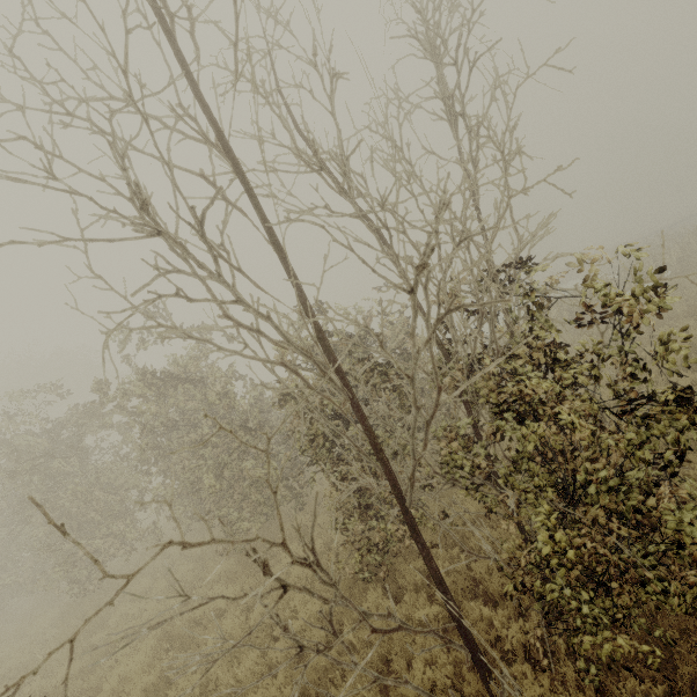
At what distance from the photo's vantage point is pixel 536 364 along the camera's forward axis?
297 centimetres

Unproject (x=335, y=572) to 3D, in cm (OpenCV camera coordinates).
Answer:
(-27, 461, 767)

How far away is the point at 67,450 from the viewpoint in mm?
12185

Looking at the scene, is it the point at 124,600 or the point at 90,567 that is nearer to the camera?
the point at 124,600

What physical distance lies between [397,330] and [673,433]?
7771 millimetres

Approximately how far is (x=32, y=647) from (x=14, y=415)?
653 centimetres

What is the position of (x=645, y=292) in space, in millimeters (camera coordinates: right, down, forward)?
(1990, -378, 2433)

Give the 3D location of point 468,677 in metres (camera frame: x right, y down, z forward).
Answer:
(1.33, 3.63, 4.09)

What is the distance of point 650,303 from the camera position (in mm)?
2433

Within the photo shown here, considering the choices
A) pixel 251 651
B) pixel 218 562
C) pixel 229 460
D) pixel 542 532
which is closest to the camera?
pixel 542 532

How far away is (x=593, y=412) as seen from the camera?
318 cm

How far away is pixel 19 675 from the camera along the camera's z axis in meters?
9.51

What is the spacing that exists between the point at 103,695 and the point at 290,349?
7.21 m

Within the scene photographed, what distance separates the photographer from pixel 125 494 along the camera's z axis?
1210cm

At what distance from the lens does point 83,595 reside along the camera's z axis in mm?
11535

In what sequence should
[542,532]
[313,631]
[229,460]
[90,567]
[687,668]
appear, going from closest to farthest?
1. [542,532]
2. [687,668]
3. [313,631]
4. [229,460]
5. [90,567]

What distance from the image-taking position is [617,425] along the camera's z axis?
2.90 metres

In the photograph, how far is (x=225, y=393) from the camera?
1024 cm

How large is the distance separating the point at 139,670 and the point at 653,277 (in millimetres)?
9308

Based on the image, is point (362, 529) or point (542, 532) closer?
point (542, 532)

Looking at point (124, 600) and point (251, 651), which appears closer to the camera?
point (251, 651)

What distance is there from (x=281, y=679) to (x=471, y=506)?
3.94 meters
